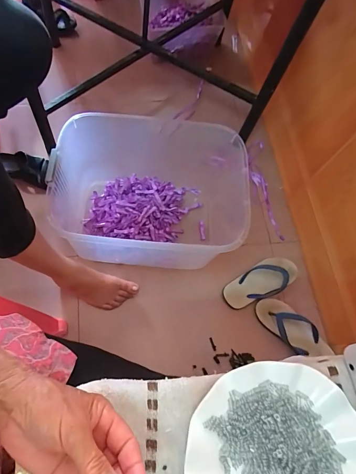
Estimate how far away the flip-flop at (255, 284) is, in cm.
86.4
